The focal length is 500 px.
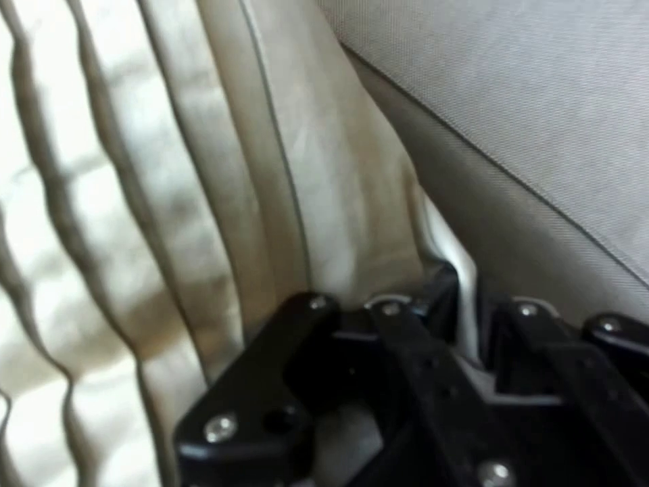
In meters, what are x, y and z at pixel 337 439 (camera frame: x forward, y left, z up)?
(0.114, -0.003, -0.045)

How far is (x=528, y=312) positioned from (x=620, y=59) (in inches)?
9.07

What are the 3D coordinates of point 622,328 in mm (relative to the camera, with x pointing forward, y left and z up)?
(113, -71, -20)

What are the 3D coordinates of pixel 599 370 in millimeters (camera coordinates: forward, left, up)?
(92, -53, -25)

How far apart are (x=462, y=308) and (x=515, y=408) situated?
0.185ft

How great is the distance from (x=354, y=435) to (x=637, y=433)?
0.062 meters

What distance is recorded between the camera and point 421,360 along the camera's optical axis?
9.8cm

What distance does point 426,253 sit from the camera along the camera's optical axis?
158 millimetres

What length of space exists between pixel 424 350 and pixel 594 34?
10.56 inches

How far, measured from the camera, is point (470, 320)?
14.6 centimetres

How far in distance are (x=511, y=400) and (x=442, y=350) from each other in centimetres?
1.6

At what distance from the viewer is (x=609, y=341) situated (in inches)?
4.41

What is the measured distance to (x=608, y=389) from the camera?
0.087 m

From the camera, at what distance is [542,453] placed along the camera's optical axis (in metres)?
0.081

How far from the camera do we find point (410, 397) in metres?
0.093

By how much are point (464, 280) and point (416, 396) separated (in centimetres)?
6.6

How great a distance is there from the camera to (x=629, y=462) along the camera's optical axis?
6.8cm

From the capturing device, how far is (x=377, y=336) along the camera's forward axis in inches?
4.46
